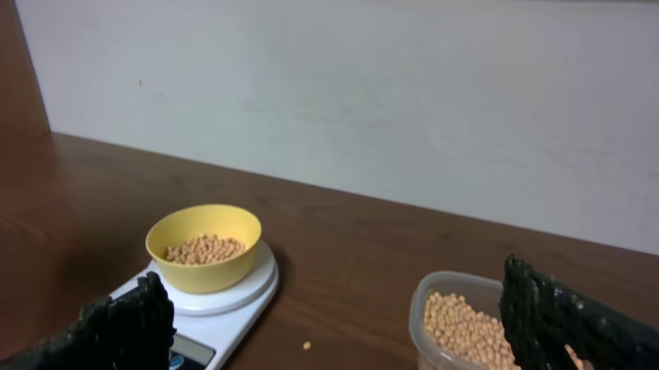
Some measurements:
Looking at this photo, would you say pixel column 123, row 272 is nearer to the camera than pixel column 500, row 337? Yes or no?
no
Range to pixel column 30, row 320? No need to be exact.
13 inches
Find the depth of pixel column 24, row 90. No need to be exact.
34 inches
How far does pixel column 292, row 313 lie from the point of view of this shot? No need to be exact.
15 inches
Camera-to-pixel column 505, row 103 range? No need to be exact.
21 inches
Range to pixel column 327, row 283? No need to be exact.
17 inches
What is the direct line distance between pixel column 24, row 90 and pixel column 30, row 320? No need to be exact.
32 inches
